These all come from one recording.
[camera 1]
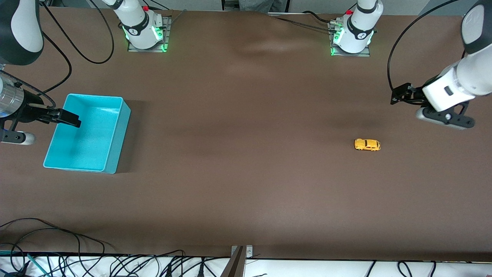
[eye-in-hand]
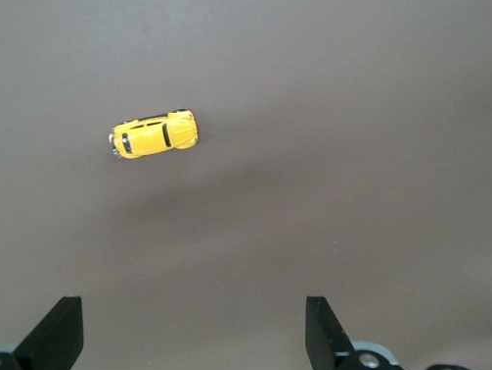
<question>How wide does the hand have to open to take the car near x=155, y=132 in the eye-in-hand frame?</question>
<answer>1.7 inches</answer>
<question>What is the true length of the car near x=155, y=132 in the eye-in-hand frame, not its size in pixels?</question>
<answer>4.3 inches</answer>
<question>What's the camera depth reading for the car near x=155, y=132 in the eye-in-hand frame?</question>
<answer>18.2 inches</answer>
